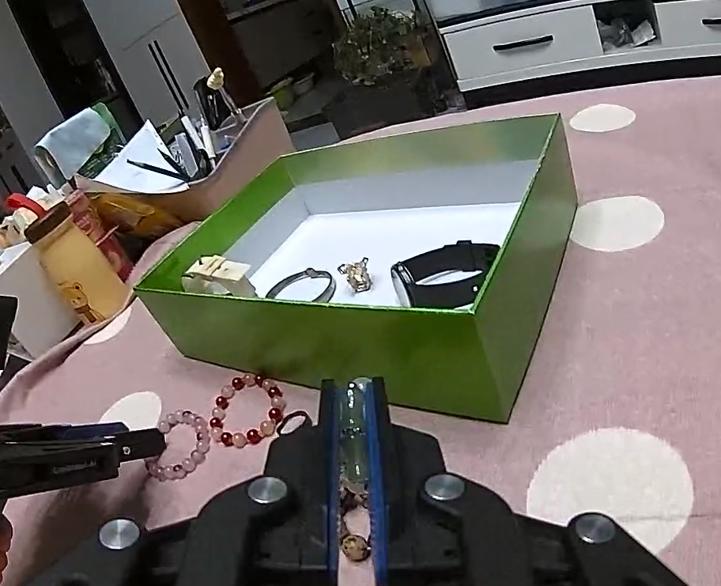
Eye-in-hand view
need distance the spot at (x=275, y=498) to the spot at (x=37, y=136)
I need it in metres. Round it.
4.13 m
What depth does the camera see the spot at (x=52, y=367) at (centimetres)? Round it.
46 cm
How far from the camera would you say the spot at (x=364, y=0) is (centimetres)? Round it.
195 cm
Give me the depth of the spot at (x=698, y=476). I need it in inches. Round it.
6 in
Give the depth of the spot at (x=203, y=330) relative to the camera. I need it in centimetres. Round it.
32 cm
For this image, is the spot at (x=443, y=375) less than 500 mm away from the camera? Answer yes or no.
Yes
